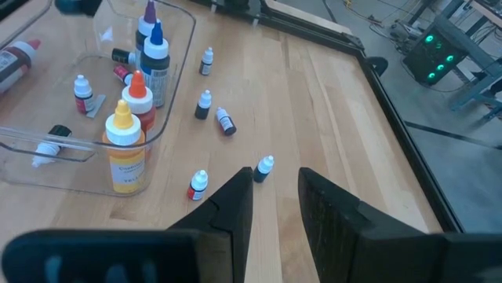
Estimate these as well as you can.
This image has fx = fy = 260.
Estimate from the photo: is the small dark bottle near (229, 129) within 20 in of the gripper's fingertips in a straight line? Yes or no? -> yes
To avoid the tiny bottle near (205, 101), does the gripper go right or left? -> right
